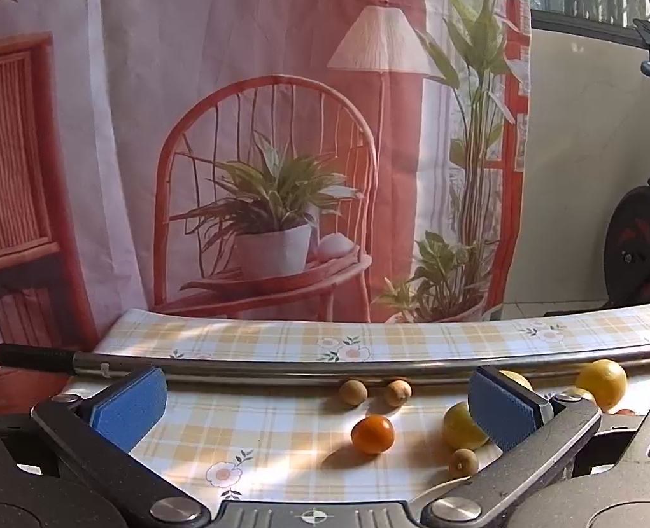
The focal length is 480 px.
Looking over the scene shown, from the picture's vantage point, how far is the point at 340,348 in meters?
0.58

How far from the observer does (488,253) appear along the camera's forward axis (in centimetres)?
113.3

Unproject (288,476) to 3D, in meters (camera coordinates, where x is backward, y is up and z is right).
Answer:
(-0.384, -0.184, -0.031)

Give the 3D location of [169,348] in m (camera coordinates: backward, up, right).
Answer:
(-0.569, -0.106, -0.195)

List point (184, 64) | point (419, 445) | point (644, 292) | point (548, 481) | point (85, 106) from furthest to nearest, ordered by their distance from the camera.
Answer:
point (644, 292), point (184, 64), point (85, 106), point (419, 445), point (548, 481)

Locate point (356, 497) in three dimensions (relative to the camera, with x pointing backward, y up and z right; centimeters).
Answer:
(-36.1, -19.3, 2.6)

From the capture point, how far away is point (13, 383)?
0.59 meters

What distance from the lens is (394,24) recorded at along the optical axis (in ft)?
2.52

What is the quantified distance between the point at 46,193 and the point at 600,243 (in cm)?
168.2

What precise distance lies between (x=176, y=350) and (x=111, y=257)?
18.9 centimetres

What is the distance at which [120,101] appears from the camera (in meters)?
0.58

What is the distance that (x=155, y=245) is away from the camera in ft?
2.24

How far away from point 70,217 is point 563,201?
4.855 ft

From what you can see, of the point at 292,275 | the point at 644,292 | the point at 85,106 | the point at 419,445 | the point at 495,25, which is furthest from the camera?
the point at 644,292

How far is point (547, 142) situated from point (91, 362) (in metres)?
1.46

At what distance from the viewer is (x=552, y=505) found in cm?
5.9

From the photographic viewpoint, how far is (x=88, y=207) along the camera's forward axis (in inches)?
23.68

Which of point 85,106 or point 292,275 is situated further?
point 292,275

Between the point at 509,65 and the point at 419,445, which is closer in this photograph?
the point at 419,445

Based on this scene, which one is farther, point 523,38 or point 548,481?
point 523,38

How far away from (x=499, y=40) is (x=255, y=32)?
596 millimetres

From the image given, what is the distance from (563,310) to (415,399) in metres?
1.36

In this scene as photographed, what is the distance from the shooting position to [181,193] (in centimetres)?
67.5
